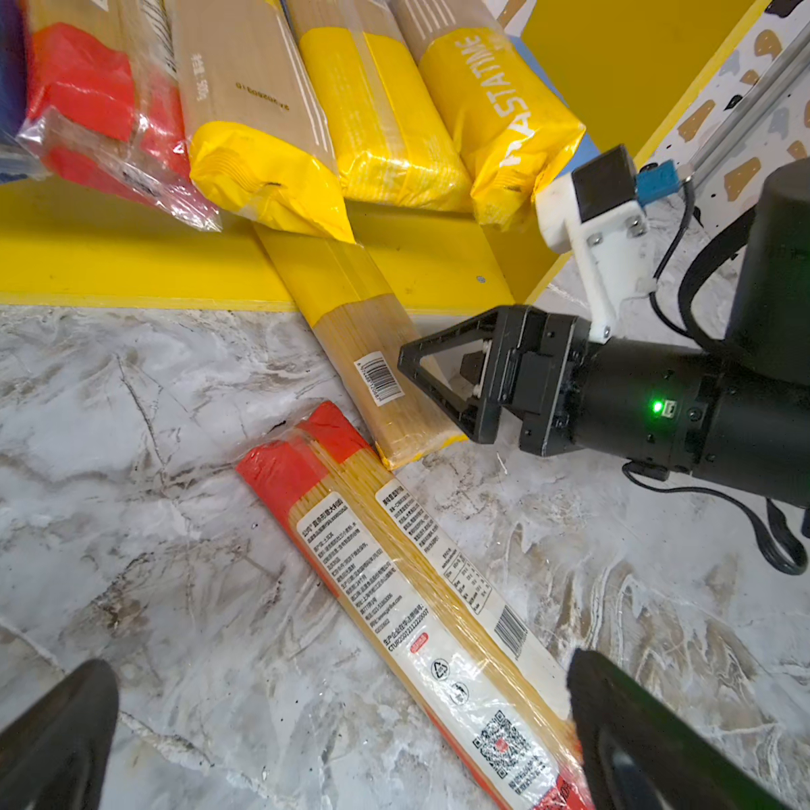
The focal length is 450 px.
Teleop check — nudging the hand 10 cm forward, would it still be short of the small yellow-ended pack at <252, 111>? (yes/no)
Yes
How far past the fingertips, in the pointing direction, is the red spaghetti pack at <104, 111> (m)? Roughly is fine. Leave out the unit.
0.16
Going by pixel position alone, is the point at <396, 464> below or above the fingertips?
Above
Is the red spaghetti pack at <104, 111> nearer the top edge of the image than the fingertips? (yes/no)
Yes
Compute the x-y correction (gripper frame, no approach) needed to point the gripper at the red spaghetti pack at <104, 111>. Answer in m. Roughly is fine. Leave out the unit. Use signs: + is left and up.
(0.10, 0.11)
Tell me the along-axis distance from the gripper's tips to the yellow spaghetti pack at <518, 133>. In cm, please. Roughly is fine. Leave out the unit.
22
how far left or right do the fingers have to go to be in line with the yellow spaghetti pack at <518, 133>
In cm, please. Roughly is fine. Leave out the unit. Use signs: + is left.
-10
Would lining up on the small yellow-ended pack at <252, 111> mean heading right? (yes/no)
No
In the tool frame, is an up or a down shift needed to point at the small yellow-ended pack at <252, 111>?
up
